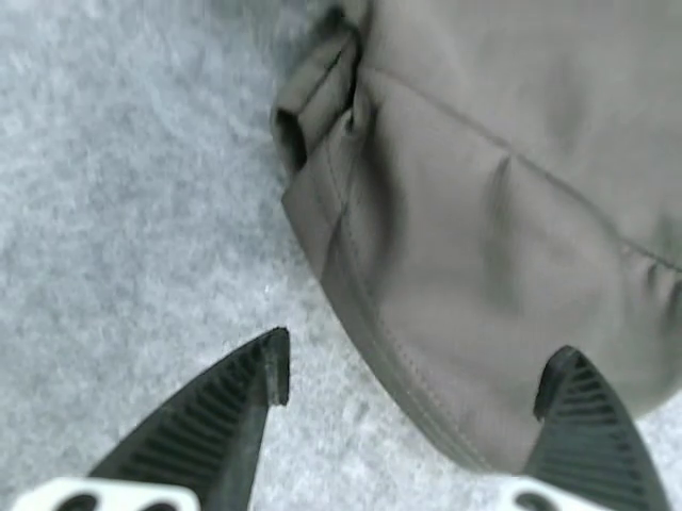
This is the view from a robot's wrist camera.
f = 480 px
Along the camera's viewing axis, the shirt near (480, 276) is 142 mm out.
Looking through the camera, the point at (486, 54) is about 154 mm away.
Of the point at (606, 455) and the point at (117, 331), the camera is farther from the point at (117, 331).
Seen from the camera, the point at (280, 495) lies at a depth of 150 mm.
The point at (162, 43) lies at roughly 149 mm from the camera.
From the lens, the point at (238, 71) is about 150 mm away.
